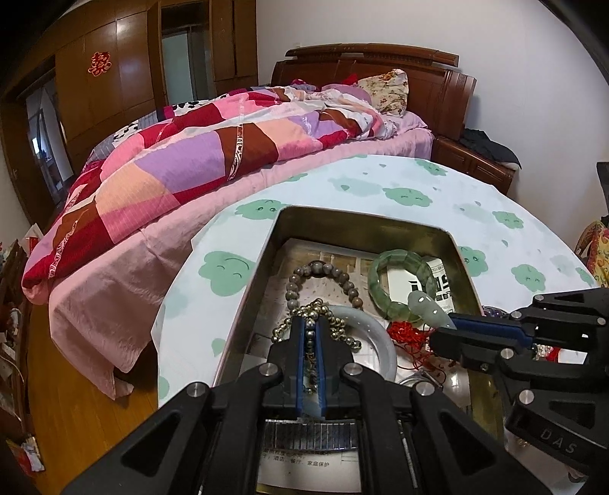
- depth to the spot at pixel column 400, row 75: 1.060 m
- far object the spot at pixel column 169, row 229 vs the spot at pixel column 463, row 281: the spot at pixel column 169, row 229
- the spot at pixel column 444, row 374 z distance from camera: 0.127 m
